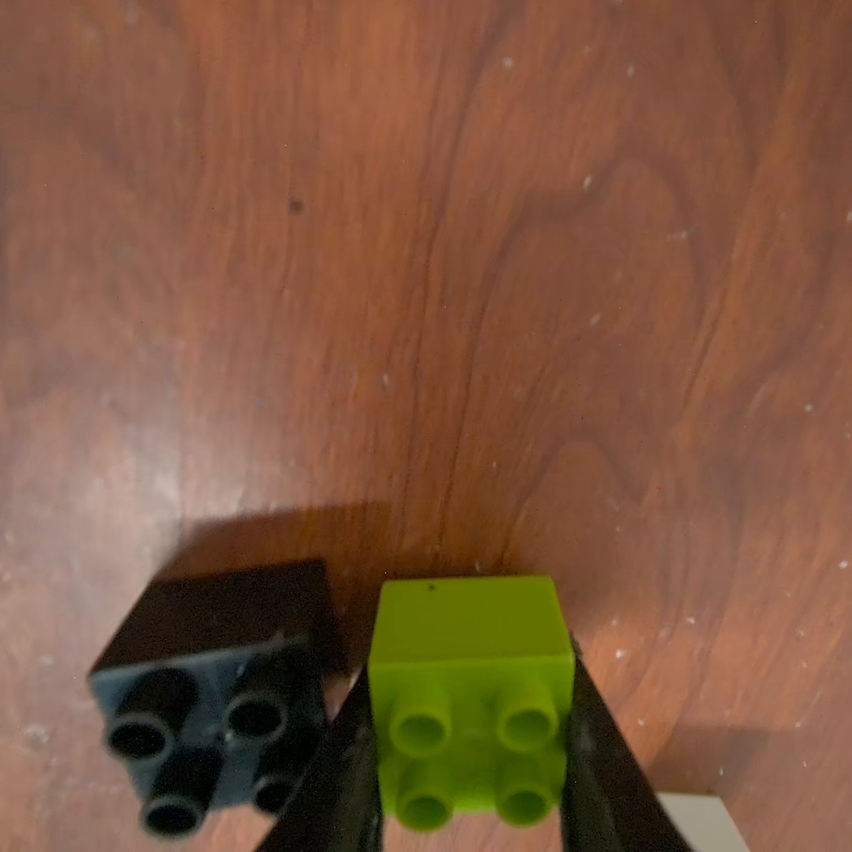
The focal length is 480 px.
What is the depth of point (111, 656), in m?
0.071
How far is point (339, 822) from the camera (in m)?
0.061
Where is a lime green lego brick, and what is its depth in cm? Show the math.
Pixel: (470, 658)
Edges: (373, 707), (571, 699)
Size in pixels = √((571 - 373)² + (707 - 699)²) = 198 px
Real size ≈ 3.1 cm
Depth = focal length · real size / size in pixels = 480 · 3.1 / 198 = 7.5 cm
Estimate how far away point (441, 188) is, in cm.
7.1
